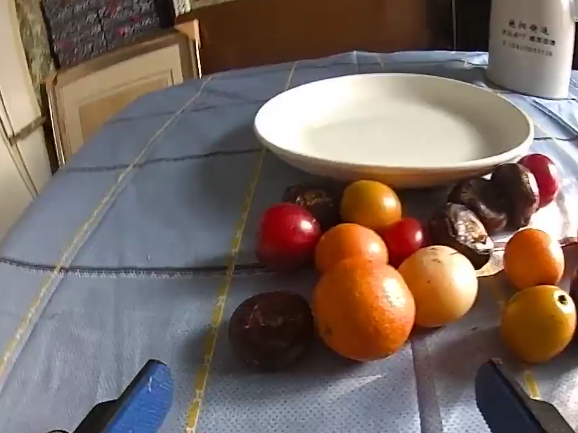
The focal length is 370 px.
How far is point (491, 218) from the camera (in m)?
0.217
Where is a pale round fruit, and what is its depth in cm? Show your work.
Location: (440, 278)
Endpoints: (429, 246), (453, 321)
Size in the image = sqrt((453 - 429)^2 + (321 - 246)^2) = 79 px
Real size: about 3.8 cm
Depth = focal length * real size / size in the image = 370 * 3.8 / 79 = 17.8 cm
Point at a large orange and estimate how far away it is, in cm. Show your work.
Location: (363, 305)
Endpoints: (311, 301), (414, 319)
Size in the image = sqrt((414 - 311)^2 + (319 - 301)^2) = 105 px
Real size: about 4.4 cm
Depth = focal length * real size / size in the image = 370 * 4.4 / 105 = 15.5 cm
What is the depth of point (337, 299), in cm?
14.7
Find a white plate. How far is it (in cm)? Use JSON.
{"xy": [396, 130], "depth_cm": 33.8}
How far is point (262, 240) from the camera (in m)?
0.200
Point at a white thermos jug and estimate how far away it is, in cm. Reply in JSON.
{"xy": [537, 10], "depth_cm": 36.6}
